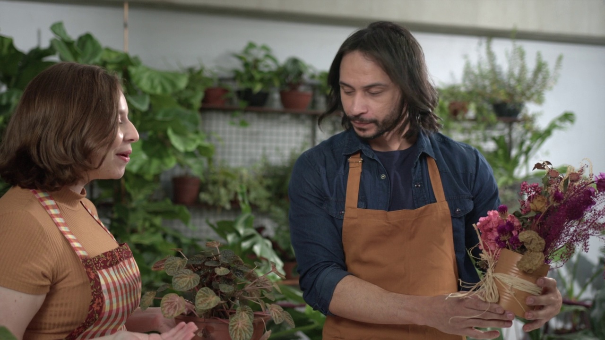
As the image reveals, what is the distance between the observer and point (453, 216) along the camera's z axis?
1.62 m

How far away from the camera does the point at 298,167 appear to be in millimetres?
1679

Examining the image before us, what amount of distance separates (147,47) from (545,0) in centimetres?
323

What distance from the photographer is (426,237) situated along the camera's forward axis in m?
1.57

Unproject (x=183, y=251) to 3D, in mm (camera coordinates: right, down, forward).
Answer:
(-768, 530, 3412)

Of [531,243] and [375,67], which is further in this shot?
[375,67]

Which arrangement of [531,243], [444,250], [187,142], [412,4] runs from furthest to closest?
[412,4] → [187,142] → [444,250] → [531,243]

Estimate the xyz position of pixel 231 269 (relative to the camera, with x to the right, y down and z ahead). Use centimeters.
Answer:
(-17, 23, 124)

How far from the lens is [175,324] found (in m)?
1.32

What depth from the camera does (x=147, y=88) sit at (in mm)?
3281

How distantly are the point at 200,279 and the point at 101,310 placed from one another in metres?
0.24

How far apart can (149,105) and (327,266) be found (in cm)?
250

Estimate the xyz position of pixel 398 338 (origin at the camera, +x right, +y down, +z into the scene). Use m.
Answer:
(0.28, 0.49, 1.53)

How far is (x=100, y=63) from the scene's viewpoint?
3.25 meters

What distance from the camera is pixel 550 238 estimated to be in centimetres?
122

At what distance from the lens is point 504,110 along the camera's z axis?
4355 mm

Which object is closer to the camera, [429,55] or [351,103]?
[351,103]

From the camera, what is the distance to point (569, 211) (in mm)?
1202

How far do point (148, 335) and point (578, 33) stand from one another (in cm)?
450

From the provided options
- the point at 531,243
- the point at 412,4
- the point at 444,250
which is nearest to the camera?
the point at 531,243

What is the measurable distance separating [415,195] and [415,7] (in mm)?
2914

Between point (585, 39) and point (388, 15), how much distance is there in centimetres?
184

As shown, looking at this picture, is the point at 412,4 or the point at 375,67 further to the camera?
the point at 412,4
